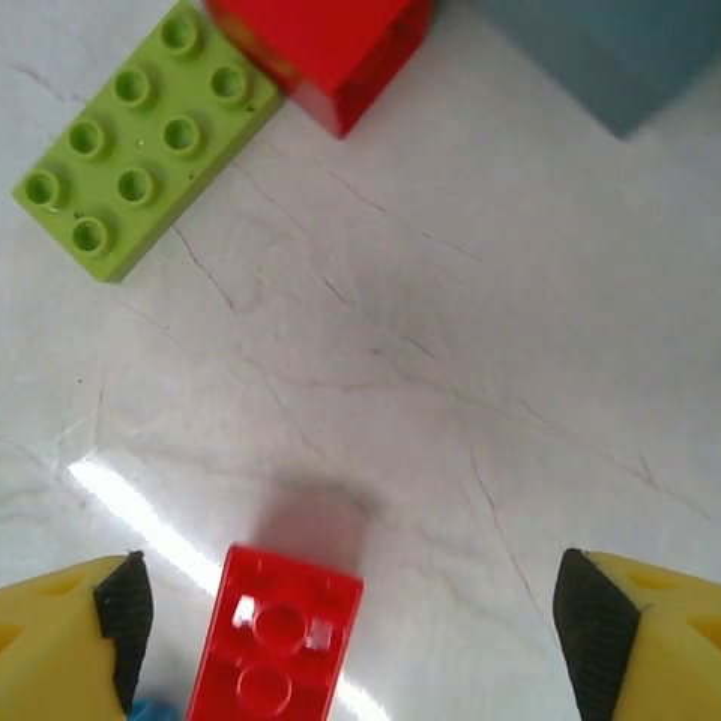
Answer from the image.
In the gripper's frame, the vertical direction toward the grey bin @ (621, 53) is up.
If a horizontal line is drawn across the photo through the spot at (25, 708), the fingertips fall above it.
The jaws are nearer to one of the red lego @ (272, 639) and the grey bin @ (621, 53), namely the red lego.
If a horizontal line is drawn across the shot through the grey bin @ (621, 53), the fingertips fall below it.
